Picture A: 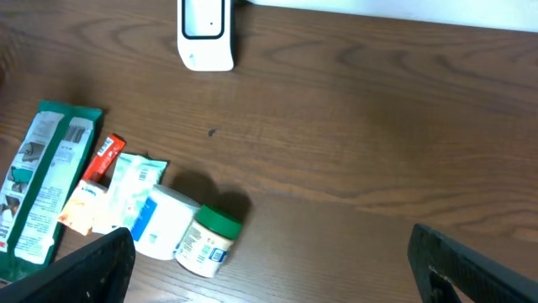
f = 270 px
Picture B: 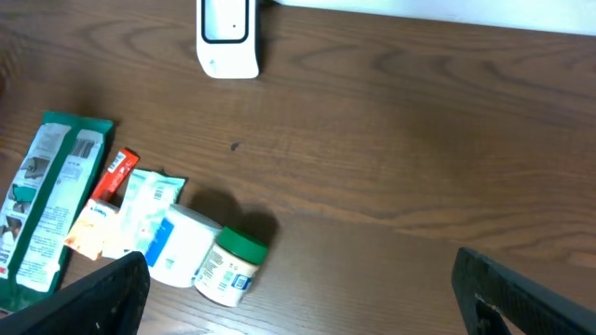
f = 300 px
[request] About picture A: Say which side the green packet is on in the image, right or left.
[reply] left
